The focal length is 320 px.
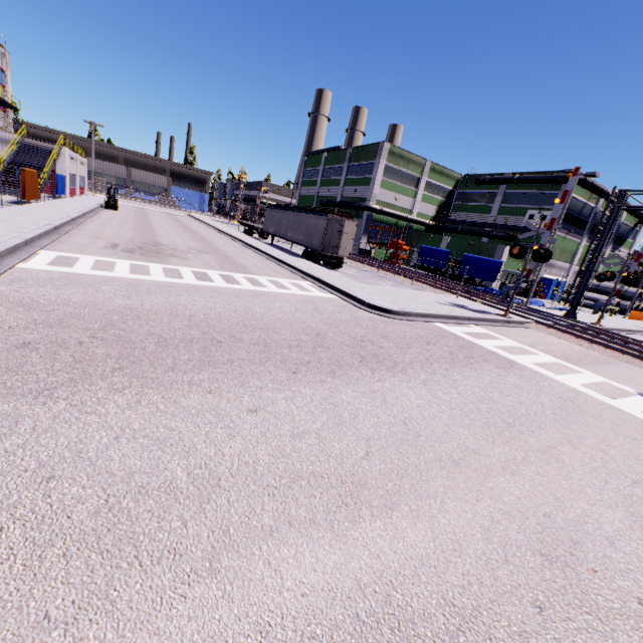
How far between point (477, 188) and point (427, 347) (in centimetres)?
4814

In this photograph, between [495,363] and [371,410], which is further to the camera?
[495,363]

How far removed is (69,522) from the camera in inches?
103

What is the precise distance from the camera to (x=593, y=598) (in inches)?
116

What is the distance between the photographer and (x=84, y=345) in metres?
5.43

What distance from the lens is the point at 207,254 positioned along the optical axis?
18000mm

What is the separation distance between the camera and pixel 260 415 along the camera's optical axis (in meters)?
4.57

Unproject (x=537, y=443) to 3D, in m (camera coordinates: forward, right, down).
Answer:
(5.47, 3.67, 2.08)

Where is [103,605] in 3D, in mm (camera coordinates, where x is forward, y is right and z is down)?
(2154, -1458, 1902)

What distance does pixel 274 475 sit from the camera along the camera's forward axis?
140 inches

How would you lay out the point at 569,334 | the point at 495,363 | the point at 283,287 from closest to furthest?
1. the point at 495,363
2. the point at 283,287
3. the point at 569,334

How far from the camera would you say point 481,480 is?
4.22m

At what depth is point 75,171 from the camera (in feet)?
131

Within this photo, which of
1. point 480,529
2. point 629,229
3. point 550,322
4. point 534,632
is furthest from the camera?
point 629,229

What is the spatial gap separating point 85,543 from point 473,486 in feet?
13.4

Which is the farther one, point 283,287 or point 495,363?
point 283,287

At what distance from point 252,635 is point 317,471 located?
168cm

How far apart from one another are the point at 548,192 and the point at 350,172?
86.6 feet

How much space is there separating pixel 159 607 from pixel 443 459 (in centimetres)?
362

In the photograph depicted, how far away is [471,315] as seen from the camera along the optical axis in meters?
15.1

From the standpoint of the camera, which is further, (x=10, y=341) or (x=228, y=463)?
(x=10, y=341)

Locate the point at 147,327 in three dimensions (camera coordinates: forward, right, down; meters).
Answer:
(6.70, -3.63, 0.12)

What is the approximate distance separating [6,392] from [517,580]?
5943 millimetres
